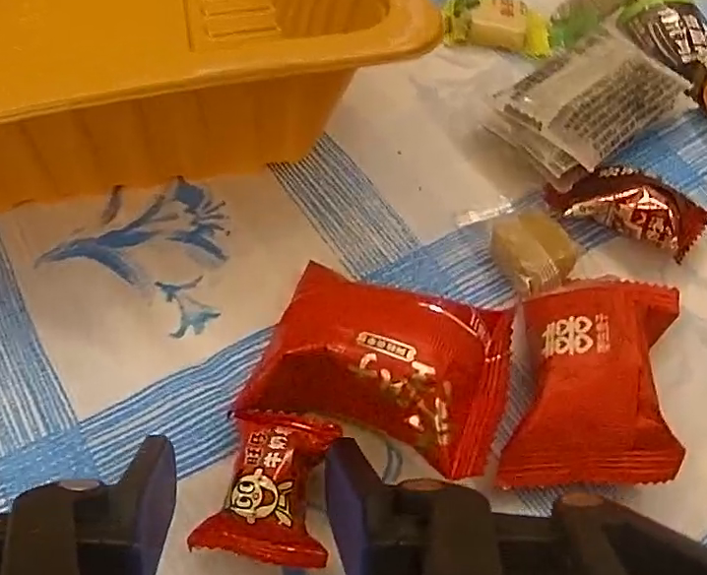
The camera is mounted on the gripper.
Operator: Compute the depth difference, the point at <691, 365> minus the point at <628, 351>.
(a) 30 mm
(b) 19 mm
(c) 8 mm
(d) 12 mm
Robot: (a) 30 mm
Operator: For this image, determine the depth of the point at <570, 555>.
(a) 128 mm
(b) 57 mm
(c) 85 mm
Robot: (c) 85 mm
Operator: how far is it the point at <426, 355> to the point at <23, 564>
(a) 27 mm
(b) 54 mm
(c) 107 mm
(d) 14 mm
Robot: (c) 107 mm
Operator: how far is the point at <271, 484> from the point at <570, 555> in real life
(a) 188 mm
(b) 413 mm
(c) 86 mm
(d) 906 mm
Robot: (c) 86 mm
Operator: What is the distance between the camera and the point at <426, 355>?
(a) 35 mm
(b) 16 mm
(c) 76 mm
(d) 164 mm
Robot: (d) 164 mm
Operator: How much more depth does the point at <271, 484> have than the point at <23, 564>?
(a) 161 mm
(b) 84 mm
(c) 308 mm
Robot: (b) 84 mm
